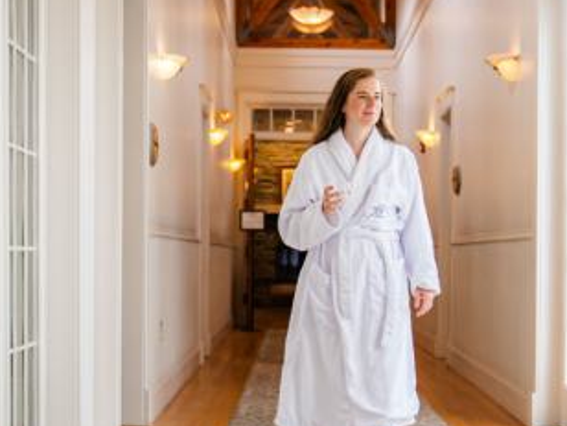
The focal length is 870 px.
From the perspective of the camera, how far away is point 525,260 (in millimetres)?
4318

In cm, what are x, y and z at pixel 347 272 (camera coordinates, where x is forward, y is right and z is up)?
(288, 21, -19)

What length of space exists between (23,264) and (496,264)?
307 cm

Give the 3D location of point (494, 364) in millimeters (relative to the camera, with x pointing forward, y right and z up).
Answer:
(5040, 1234, -884)

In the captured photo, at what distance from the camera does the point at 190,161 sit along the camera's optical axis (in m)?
6.16

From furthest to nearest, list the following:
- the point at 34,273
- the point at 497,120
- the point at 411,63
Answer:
the point at 411,63
the point at 497,120
the point at 34,273

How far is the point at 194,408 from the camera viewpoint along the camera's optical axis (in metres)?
4.67

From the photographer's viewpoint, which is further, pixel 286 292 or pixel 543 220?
pixel 286 292

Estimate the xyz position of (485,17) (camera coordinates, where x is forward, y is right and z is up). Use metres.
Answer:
(5.39, 1.27, 1.23)

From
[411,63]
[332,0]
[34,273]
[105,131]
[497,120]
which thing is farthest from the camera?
[332,0]

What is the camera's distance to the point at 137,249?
416 centimetres

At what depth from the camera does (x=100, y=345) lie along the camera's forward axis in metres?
3.62

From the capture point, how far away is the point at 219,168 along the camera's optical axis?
875cm

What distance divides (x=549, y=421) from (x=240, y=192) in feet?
24.9

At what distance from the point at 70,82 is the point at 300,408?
134cm

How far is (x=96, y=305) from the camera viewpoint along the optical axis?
3.59 meters

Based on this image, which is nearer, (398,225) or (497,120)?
(398,225)

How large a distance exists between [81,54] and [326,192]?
3.15ft

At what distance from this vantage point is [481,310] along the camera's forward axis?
214 inches

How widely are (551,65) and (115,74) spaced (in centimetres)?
205

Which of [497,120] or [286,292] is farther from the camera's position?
[286,292]

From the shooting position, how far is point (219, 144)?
8.80m

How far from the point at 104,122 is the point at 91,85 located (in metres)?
0.42
